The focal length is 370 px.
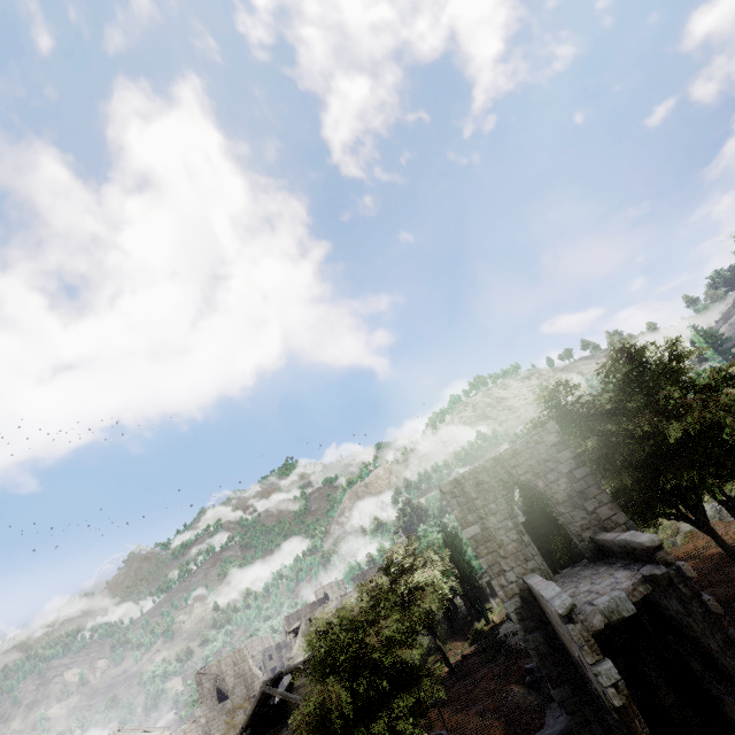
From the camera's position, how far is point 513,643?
23.1m

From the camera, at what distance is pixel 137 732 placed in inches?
1912

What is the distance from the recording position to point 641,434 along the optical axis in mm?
14086

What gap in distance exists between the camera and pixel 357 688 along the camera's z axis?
12852mm

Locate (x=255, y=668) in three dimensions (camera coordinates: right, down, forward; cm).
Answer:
(-1502, 4045, 4931)

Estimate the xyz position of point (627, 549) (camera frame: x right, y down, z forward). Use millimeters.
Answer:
(8372, 5859, 11828)

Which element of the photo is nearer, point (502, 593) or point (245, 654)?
point (502, 593)

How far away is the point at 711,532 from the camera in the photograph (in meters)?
15.4

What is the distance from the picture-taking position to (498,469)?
54.5ft

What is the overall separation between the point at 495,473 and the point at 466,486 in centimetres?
141

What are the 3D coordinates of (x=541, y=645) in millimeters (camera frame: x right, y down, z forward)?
(6517, 10432, 13766)

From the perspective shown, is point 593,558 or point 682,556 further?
point 682,556

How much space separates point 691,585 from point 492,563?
269 inches

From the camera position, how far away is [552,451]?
53.7 ft

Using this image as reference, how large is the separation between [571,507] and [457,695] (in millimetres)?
14213

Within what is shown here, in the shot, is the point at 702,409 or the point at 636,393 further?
the point at 636,393

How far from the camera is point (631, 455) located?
51.7 feet

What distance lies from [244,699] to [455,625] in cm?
2796

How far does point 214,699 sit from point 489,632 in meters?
37.9

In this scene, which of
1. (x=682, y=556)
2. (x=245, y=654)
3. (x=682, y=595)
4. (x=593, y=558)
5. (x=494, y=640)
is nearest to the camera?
(x=682, y=595)

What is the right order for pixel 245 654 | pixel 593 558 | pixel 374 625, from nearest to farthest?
pixel 593 558 → pixel 374 625 → pixel 245 654

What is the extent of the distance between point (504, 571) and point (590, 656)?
242 inches

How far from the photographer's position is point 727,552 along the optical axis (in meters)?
15.0
